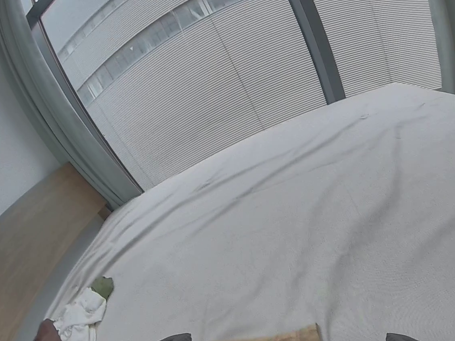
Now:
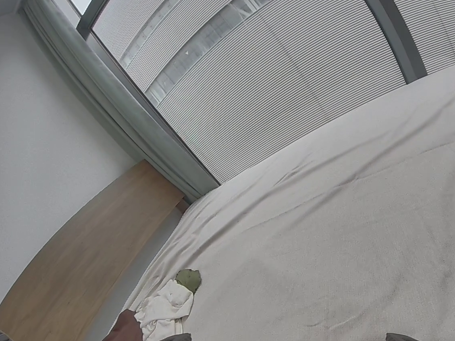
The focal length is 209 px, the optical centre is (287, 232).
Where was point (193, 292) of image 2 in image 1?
[106, 298]
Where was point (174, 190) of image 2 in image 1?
[96, 196]
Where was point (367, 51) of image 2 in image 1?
[293, 71]
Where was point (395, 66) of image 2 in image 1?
[318, 86]
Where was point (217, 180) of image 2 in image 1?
[141, 188]
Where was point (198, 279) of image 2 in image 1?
[111, 285]
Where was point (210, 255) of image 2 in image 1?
[124, 263]
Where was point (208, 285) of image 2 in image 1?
[119, 292]
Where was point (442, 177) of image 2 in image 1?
[319, 192]
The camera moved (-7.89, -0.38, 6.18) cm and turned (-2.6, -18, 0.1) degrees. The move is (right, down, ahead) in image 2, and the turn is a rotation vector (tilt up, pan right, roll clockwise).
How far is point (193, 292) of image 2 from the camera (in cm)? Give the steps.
In image 1: (106, 298)
Lens distortion: too large to triangulate
Estimated depth ≈ 51.9 cm
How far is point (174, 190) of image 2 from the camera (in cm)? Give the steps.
In image 1: (96, 196)
Lens distortion: too large to triangulate
Estimated depth ≈ 133.8 cm
